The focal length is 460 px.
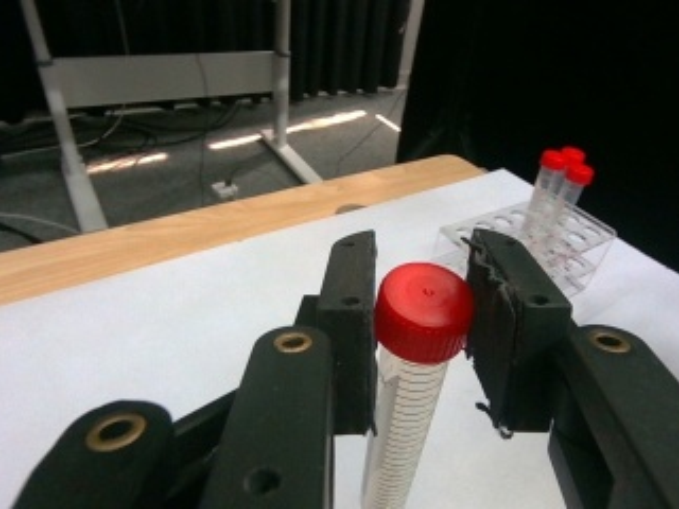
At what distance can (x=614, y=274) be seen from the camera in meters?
0.476

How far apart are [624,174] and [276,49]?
1.281m

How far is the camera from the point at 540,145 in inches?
48.50

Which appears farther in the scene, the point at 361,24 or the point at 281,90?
the point at 361,24

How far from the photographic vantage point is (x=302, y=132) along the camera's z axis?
2.154 m

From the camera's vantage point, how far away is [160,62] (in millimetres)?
1585

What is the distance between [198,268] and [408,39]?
266.1 cm

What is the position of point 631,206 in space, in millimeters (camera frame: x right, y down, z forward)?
(668, -110, 996)

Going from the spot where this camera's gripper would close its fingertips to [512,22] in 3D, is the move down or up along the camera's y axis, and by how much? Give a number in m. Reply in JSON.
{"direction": "up", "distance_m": 0.620}

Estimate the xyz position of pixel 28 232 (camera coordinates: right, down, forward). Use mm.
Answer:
(-906, -66, 1429)

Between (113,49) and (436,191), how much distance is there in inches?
66.86

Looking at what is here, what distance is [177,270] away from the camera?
1.371 feet

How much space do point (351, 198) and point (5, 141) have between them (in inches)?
70.70

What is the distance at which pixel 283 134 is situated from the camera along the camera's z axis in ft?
6.290

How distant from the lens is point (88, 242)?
467 mm

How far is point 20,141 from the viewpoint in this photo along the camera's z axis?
1.831 metres

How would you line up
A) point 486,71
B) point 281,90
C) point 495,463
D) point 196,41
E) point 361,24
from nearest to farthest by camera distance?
1. point 495,463
2. point 486,71
3. point 281,90
4. point 196,41
5. point 361,24

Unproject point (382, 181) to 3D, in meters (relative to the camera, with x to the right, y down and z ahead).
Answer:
(0.060, -0.099, 0.624)

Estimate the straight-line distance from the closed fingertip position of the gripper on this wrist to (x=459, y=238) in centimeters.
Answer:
27.9

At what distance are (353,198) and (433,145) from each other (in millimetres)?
1114

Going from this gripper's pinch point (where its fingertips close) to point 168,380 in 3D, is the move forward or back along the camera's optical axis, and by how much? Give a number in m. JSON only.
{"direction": "forward", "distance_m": 0.217}

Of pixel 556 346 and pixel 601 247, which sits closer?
pixel 556 346

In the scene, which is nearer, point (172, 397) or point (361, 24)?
point (172, 397)

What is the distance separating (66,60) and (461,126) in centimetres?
124.2

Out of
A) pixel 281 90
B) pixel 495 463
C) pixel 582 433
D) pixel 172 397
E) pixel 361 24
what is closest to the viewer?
pixel 582 433

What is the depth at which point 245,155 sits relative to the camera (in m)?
1.903

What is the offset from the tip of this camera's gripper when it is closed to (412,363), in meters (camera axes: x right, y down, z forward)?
(-0.005, 0.015, -0.019)
